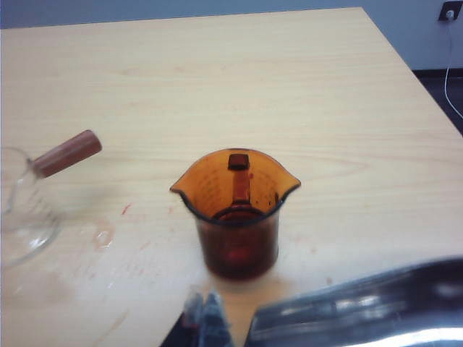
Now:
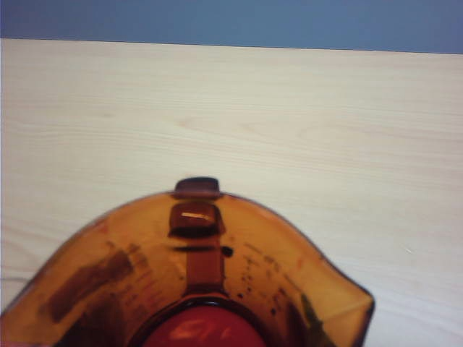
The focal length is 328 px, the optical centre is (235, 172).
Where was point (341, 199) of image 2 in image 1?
[254, 102]
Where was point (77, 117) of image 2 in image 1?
[24, 79]
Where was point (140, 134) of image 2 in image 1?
[85, 83]
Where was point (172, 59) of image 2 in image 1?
[106, 31]
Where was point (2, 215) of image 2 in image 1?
out of view
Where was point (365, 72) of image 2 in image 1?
[271, 25]
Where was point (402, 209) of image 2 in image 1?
[298, 102]
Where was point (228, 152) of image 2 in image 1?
[163, 86]
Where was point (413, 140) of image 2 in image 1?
[307, 62]
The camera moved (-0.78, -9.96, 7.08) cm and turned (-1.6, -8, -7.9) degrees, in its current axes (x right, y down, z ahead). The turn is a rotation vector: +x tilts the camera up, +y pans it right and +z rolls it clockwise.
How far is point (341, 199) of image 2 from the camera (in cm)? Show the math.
In image 1: (254, 102)
Lens distortion: small
Without the rotation = (254, 102) rotated by (1.6, 8, 7.9) degrees = (311, 97)
Disparity in y = 97 - 199 = -102 px
Pixels from centre = 97 - 172 = -75 px
Depth = (focal length * move down - pixels from centre * move ahead) / disparity = (328 * (-9.96) - (-75) * 7.08) / (-102) = (-3266.88 - (-531)) / (-102) = -2735.88 / (-102) = 26.8 cm
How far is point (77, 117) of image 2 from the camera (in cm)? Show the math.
In image 1: (24, 79)
Lens distortion: small
Without the rotation = (24, 79) rotated by (1.6, 8, 7.9) degrees = (96, 53)
Disparity in y = 53 - 117 = -64 px
Pixels from centre = 53 - 172 = -119 px
Depth = (focal length * move down - pixels from centre * move ahead) / disparity = (328 * (-9.96) - (-119) * 7.08) / (-64) = (-3266.88 - (-842.52)) / (-64) = -2424.36 / (-64) = 37.9 cm
